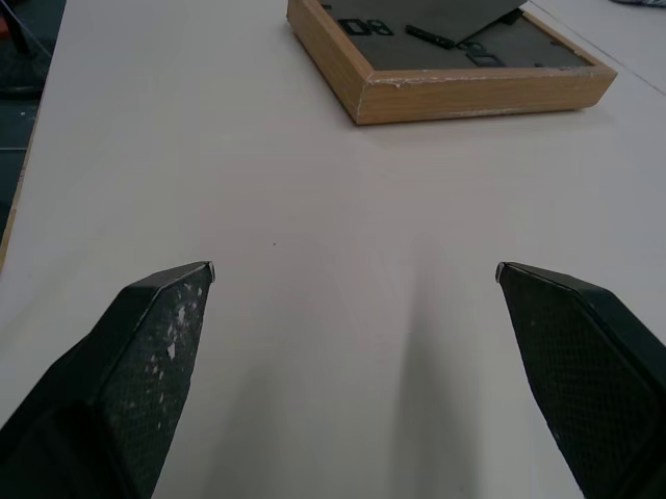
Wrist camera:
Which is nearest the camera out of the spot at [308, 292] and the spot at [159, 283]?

the spot at [159, 283]

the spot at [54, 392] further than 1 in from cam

yes

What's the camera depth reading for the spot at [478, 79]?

approx. 8.2 in

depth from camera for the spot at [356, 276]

approx. 5.7 in

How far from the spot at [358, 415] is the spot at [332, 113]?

approx. 6.2 in

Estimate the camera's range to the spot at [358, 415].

approx. 4.6 in

